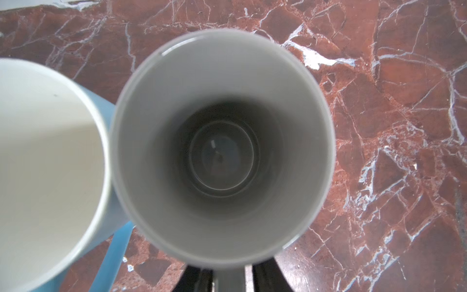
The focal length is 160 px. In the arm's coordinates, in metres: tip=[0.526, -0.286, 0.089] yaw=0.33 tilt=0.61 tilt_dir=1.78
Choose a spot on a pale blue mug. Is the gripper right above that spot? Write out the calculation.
Pale blue mug: at (103, 106)
Where the gripper would land: (225, 209)
Gap right in the image ≈ -0.057 m
Gap up in the image ≈ 0.064 m
Image right, in the arm's axes = (cos(yaw), sin(yaw)) = (cos(0.33), sin(0.33)) = (0.946, 0.324)
Image up, in the arm's axes = (-sin(yaw), cos(yaw)) = (-0.324, 0.946)
Move = gap right · image right + gap up · image up = -0.057 · (0.946, 0.324) + 0.064 · (-0.324, 0.946) = (-0.075, 0.042) m
Goal = tip + move = (0.526, -0.286) + (-0.075, 0.042) = (0.451, -0.244) m
Distance to move = √((-0.075)² + 0.042²) = 0.086 m
Lined up (within 0.02 m)? 0.086 ≥ 0.02, so no
